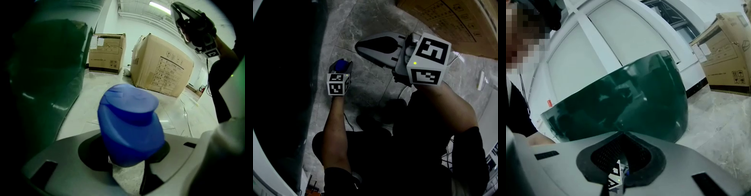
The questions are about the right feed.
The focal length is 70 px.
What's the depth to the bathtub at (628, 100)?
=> 30.9 centimeters
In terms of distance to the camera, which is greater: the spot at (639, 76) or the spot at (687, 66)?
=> the spot at (687, 66)
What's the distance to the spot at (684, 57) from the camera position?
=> 77.3 centimeters
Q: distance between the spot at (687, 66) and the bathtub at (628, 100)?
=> 105.8 centimeters
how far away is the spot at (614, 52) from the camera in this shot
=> 105.5 centimeters
